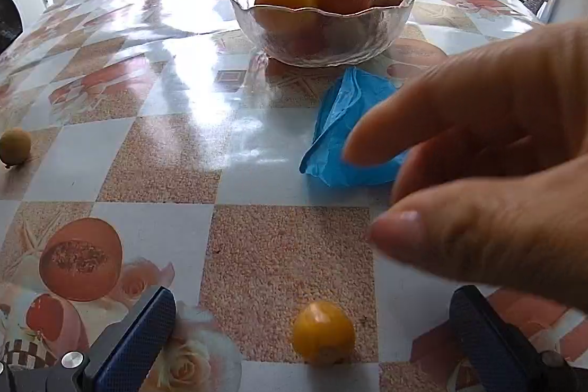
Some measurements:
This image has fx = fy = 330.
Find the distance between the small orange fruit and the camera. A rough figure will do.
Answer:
4 in
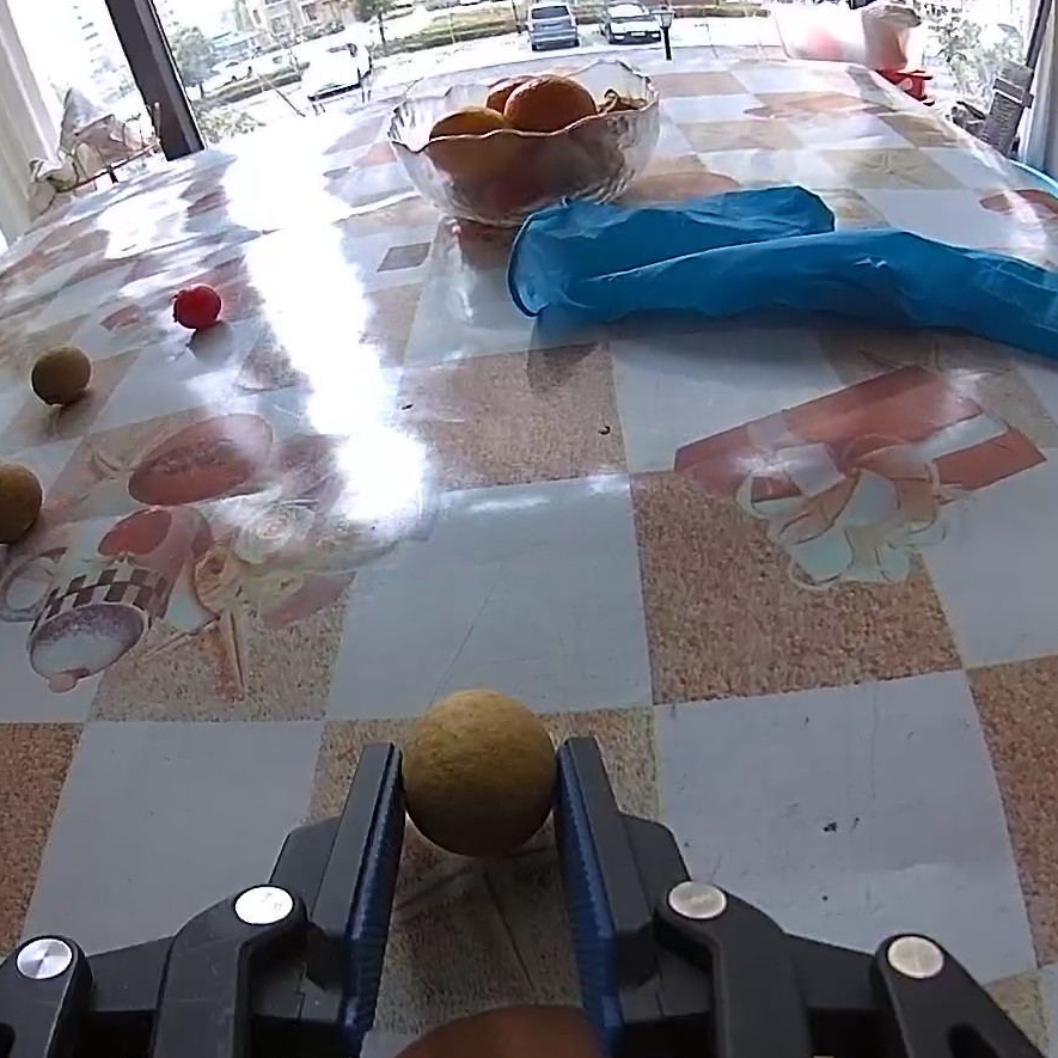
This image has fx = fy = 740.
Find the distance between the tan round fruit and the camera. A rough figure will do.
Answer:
4 in
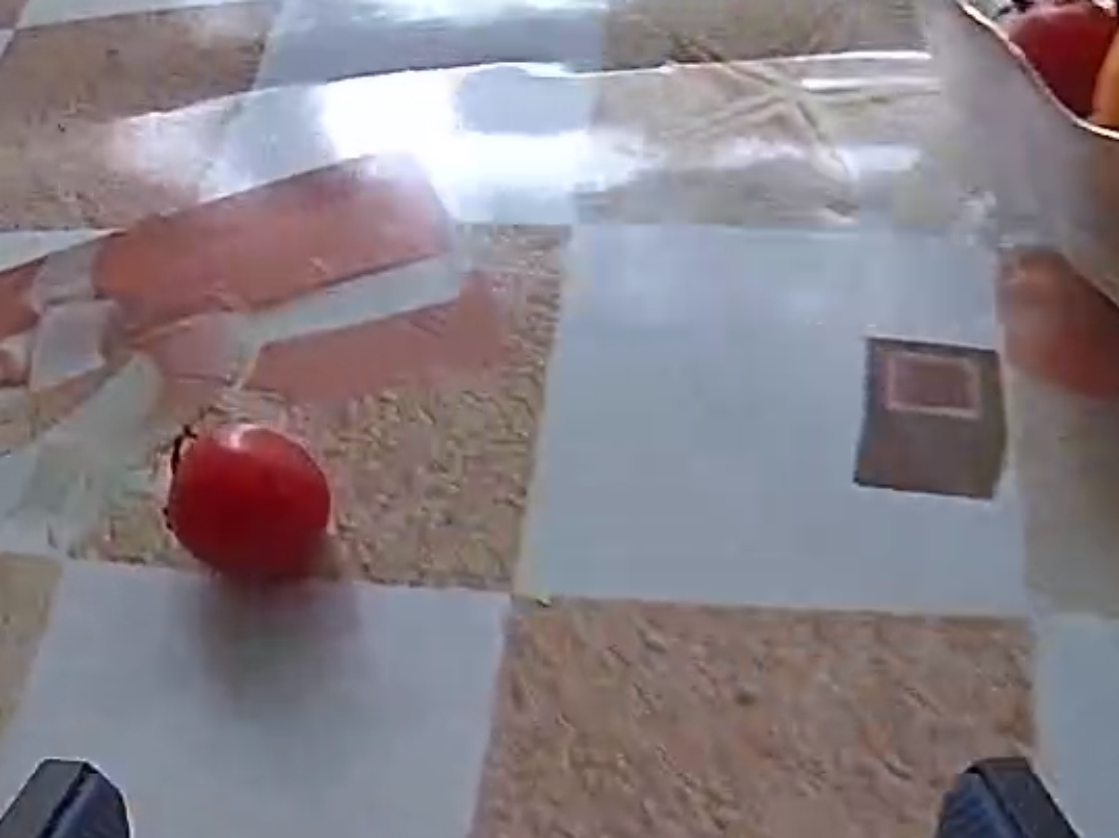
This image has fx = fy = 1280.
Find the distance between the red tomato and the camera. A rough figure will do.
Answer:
6 in
